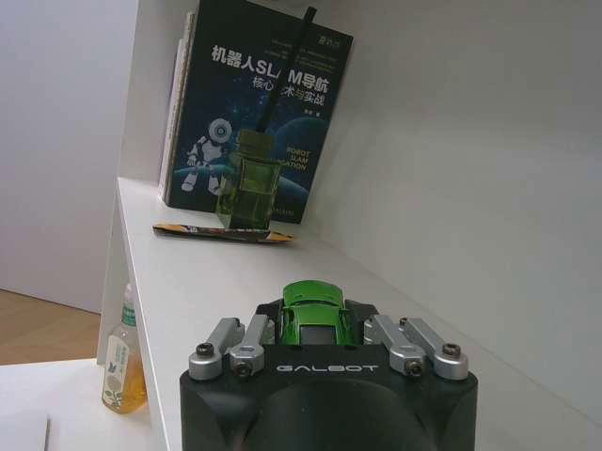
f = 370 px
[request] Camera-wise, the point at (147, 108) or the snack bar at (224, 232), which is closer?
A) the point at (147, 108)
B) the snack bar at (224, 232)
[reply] B)
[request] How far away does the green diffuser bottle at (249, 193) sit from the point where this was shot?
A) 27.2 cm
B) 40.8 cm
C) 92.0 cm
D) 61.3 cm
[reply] B)
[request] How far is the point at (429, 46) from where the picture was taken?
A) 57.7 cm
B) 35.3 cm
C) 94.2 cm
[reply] B)
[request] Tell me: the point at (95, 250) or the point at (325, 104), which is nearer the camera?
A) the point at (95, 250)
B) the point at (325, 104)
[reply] B)
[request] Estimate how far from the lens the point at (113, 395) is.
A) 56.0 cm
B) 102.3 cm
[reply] A)
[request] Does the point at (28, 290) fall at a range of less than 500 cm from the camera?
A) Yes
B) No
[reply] A)
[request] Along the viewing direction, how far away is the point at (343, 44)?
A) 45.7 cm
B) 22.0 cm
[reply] A)
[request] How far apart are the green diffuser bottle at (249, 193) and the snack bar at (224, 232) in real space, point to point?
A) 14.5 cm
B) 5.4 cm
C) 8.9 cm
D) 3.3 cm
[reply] B)
